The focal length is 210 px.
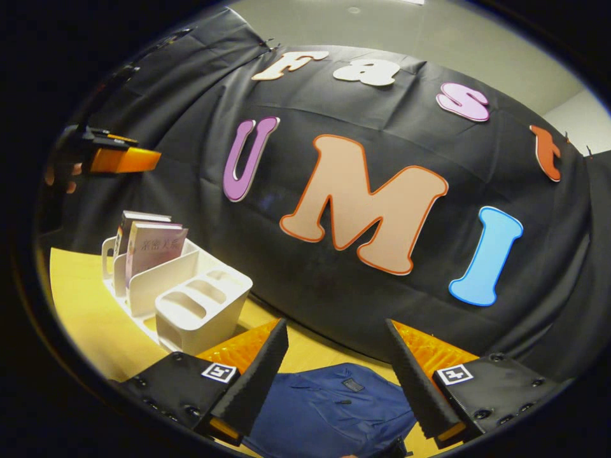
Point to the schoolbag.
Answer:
(333, 413)

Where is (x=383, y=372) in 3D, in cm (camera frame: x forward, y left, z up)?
(46.4, -22.1, -52.2)

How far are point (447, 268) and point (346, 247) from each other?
26.6 centimetres

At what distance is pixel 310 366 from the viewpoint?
45.0 cm

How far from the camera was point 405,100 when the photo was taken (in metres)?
0.407

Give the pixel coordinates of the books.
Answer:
[151,245]

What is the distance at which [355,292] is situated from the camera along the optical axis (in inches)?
19.99

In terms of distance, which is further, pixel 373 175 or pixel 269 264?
pixel 269 264

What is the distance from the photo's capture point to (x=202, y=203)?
678 millimetres

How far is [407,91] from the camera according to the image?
0.397 meters

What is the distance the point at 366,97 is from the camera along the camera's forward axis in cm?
44.6

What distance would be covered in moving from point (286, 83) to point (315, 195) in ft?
1.430

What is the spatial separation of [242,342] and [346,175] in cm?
45.6

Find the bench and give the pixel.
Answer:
[88, 312]

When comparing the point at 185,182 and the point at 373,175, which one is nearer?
the point at 373,175

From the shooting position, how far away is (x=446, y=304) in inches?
15.92

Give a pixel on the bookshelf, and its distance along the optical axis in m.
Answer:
(189, 305), 0.316 m

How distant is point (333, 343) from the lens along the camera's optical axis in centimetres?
57.9

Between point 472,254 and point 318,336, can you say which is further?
point 318,336

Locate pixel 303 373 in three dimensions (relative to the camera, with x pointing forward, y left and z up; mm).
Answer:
(400, 26, -415)

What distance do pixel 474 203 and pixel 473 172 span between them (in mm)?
93
